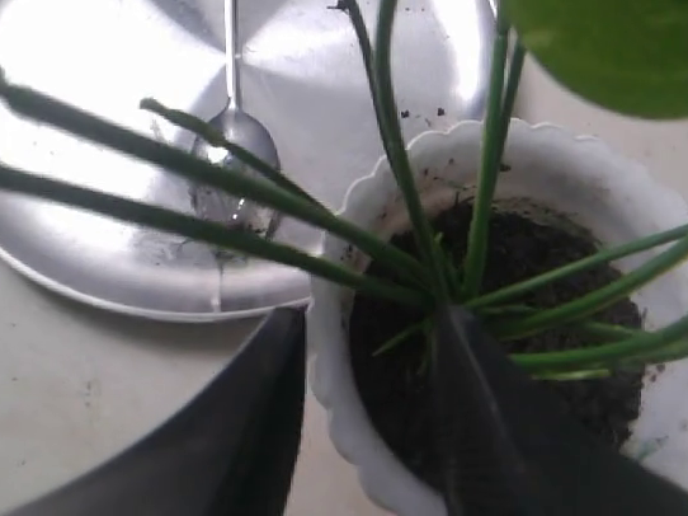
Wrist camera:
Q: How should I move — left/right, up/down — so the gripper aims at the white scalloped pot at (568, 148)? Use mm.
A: 62 to the right, 14 up
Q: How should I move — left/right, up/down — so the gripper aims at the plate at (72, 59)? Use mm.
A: 137 to the left, 25 up
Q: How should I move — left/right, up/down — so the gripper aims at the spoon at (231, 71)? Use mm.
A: 65 to the left, 18 up
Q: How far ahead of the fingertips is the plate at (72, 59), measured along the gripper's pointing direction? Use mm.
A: 194
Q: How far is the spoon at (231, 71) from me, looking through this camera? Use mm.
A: 298
